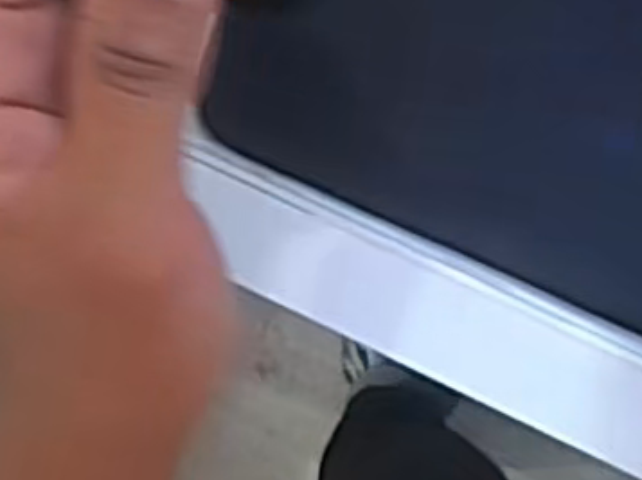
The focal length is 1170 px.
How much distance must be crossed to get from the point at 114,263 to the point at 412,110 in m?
0.116

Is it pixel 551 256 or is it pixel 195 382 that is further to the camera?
pixel 551 256

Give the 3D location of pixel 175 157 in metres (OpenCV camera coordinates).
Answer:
(-0.027, -0.015, 0.221)

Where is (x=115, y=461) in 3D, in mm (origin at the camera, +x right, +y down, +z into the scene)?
(-42, 46, 250)

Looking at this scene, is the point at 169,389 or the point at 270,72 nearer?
the point at 169,389

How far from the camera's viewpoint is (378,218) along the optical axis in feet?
1.009

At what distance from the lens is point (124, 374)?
0.771 feet

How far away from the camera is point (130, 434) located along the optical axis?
0.808 ft

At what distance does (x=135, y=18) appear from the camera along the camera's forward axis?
0.688 ft

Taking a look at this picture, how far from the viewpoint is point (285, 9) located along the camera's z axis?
307mm

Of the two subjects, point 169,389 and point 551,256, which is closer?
point 169,389

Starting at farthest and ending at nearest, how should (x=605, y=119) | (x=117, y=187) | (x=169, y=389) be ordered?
(x=605, y=119) → (x=169, y=389) → (x=117, y=187)

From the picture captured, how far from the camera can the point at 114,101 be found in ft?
0.701

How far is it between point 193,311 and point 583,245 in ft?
0.383

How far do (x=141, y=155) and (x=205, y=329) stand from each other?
45 mm

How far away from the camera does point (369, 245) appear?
306mm

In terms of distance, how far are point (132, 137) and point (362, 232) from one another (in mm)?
103

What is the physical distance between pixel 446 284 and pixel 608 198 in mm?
48

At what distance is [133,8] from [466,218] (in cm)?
12.7

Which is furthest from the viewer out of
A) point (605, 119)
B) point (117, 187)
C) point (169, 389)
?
point (605, 119)

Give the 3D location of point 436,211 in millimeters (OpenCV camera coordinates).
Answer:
(30, -8, 308)

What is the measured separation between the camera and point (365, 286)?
307mm

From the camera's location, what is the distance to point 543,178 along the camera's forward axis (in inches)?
11.98
